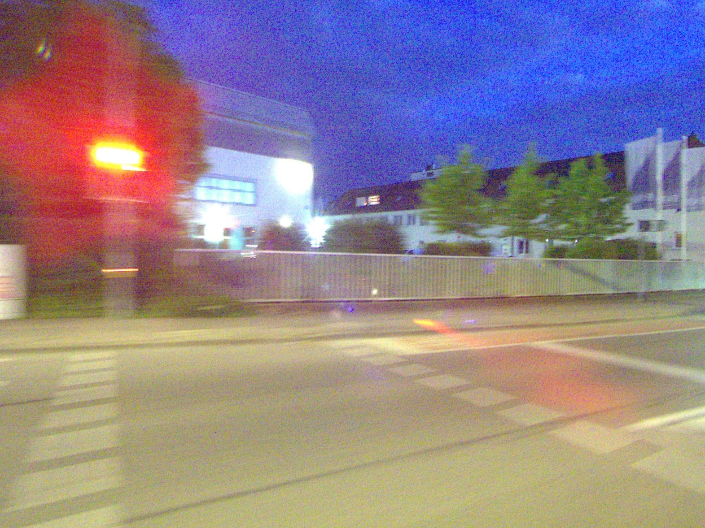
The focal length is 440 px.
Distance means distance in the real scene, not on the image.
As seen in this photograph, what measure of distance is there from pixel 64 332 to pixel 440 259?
392 inches

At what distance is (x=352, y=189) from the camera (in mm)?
72809

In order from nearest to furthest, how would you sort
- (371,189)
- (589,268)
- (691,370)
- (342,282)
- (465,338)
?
(691,370) → (465,338) → (342,282) → (589,268) → (371,189)

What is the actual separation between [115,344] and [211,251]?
3.71 m

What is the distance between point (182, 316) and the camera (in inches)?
383

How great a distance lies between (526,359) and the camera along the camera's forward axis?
23.5ft

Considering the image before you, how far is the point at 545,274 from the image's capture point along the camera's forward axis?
596 inches

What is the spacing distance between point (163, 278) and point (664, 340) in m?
10.8

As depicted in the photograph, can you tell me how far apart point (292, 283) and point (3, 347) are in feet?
19.5

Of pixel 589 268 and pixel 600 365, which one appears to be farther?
pixel 589 268

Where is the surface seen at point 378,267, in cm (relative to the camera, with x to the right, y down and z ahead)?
(71, 11, 1260)

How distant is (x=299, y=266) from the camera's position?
13178 millimetres

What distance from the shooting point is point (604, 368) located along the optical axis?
6684 millimetres

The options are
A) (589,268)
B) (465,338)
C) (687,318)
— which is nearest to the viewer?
(465,338)

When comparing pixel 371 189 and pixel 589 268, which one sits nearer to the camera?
pixel 589 268

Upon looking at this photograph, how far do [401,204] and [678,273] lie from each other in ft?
140

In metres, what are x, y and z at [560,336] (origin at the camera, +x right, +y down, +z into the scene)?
(4.37, 1.47, 9.51)

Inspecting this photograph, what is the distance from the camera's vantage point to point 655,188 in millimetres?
19969

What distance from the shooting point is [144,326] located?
846 cm

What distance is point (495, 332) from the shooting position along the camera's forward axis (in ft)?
32.2

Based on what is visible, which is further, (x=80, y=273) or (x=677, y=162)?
(x=677, y=162)

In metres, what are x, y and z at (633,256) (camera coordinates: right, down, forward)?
(11.59, -0.32, 18.84)

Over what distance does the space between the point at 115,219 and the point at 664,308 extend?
16402mm
